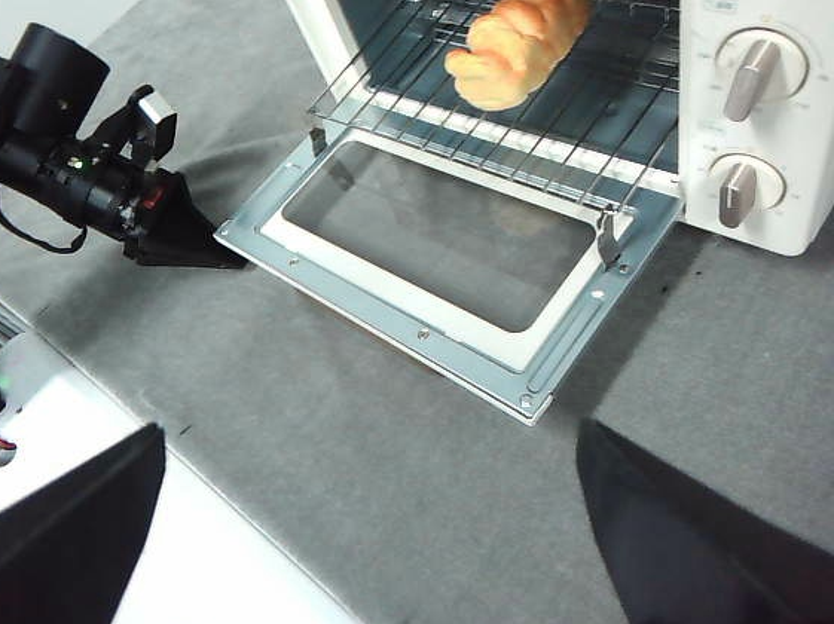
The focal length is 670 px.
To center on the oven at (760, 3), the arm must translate right.
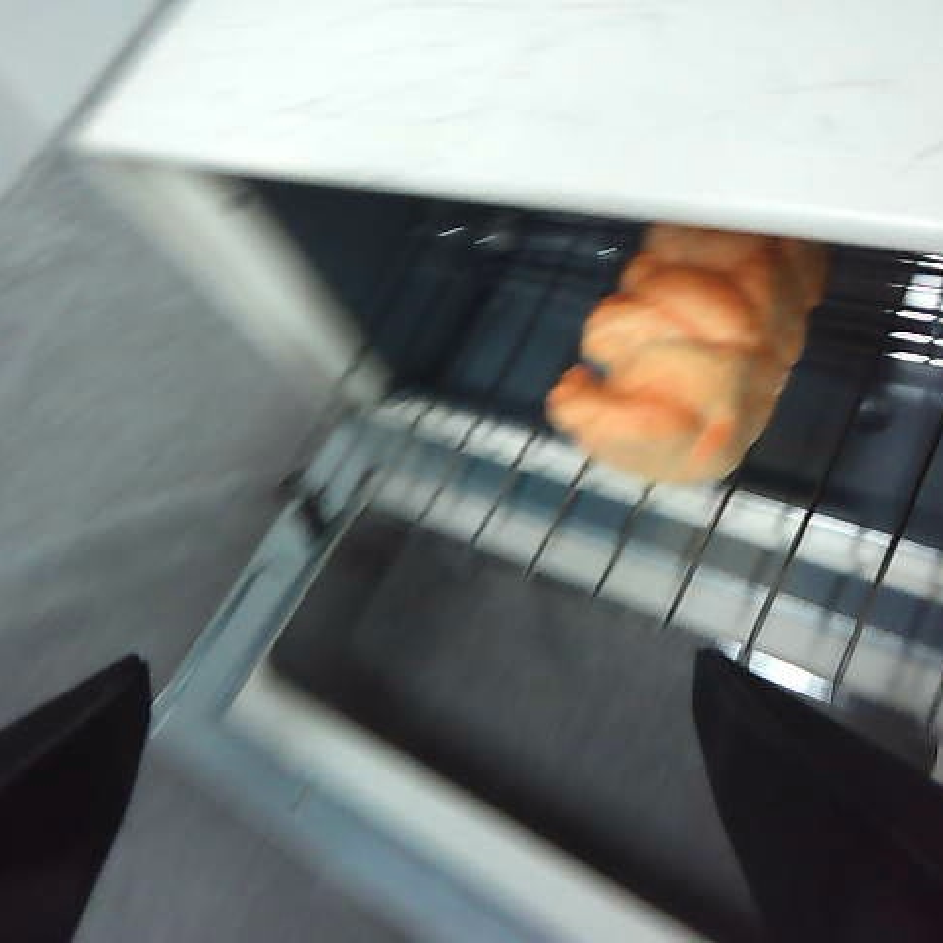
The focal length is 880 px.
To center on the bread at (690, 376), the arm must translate right.
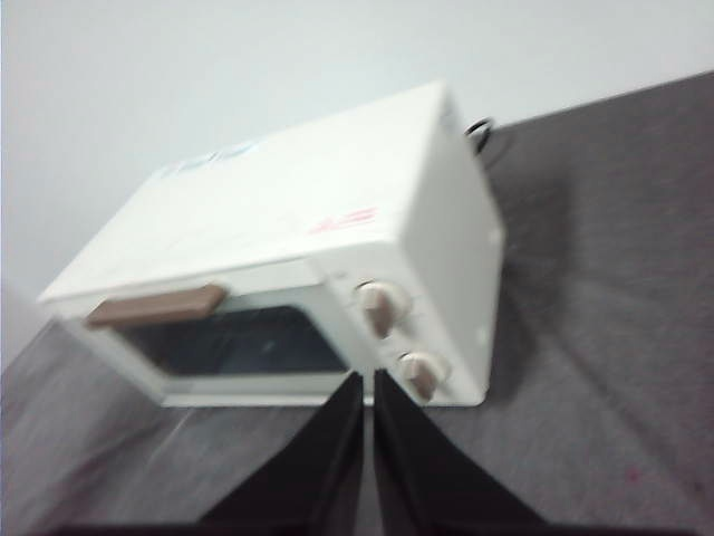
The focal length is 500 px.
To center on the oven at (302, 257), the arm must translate left.
